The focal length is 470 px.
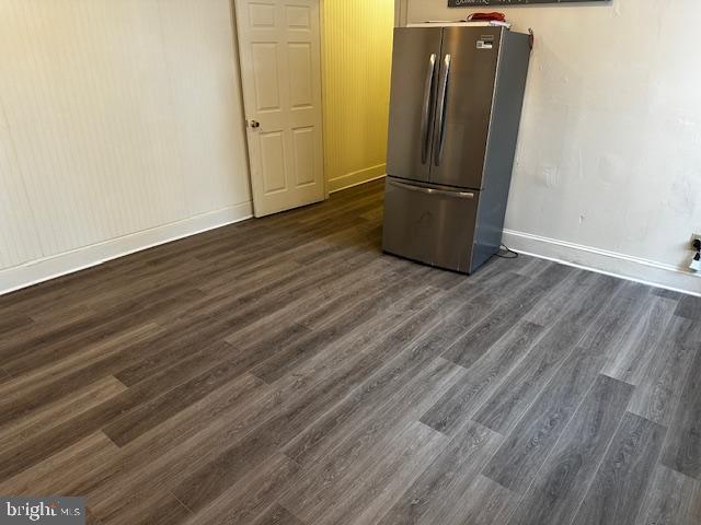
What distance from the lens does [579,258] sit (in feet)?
12.1

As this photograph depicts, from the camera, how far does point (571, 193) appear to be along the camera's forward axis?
142 inches

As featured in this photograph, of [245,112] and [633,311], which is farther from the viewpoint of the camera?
[245,112]

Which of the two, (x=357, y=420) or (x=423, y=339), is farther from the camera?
(x=423, y=339)

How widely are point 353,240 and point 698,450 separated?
2.82m

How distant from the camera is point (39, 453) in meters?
1.97

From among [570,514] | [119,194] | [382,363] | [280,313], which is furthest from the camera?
[119,194]

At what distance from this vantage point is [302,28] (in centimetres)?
451

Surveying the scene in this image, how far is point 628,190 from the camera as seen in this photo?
3.36 meters

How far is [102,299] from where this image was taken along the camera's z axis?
10.5 feet

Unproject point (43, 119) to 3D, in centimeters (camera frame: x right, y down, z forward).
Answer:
(-206, -96, 316)

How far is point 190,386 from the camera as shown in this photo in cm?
237

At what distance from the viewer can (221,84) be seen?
4121 mm

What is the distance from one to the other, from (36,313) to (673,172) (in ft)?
14.0

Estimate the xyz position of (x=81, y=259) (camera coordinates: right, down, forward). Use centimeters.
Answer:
(-204, -2, 358)

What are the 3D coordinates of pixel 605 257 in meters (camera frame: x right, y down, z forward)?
(1.92, -0.04, 3.56)

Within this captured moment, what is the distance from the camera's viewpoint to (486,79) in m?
3.05

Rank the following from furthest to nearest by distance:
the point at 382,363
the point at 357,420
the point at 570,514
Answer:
the point at 382,363 > the point at 357,420 > the point at 570,514

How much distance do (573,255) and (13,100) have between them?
4.07m

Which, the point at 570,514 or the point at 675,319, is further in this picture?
the point at 675,319

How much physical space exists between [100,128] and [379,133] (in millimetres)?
3573

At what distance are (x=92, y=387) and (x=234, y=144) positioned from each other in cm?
267

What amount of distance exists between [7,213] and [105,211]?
637 mm
